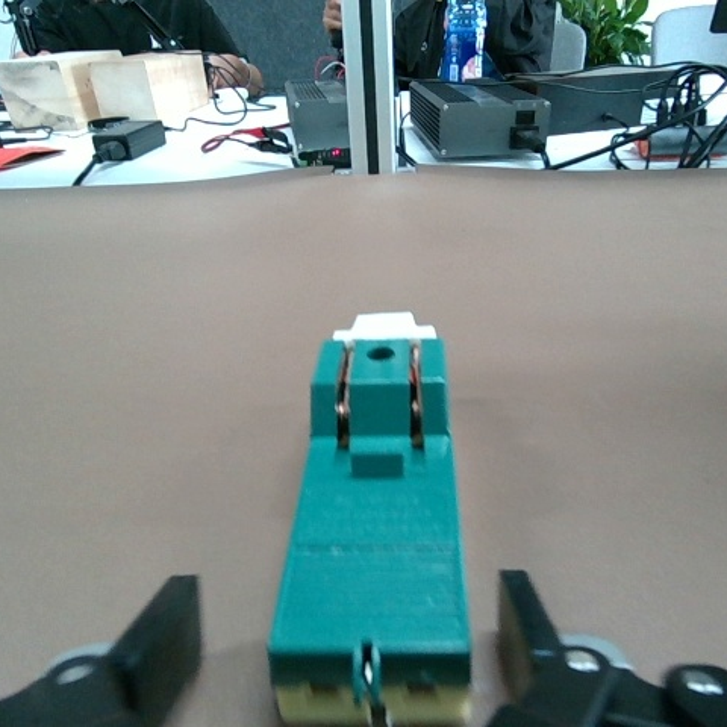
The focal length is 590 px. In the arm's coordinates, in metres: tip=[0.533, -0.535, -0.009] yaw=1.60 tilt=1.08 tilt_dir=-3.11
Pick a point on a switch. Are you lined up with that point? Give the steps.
Switch: at (376, 502)
Spot straight below the gripper: (351, 592)
Error right in the image ≈ 0.008 m
Error up in the image ≈ 0.003 m
Image right, in the arm's axes = (cos(yaw), sin(yaw)) = (cos(1.60), sin(1.60)) = (-0.029, 1.000)
Image up, in the arm's axes = (-sin(yaw), cos(yaw)) = (-1.000, -0.029)
Move = error right * image right + error up * image up = 0.008 * (-0.029, 1.000) + 0.003 * (-1.000, -0.029) = (-0.003, 0.008) m
New position = tip + move = (0.533, -0.535) + (-0.003, 0.008) = (0.530, -0.527) m
Length of the move = sqrt((-0.003)^2 + 0.008^2) = 0.009 m
Lined up (within 0.02 m)? 0.009 < 0.02, so yes
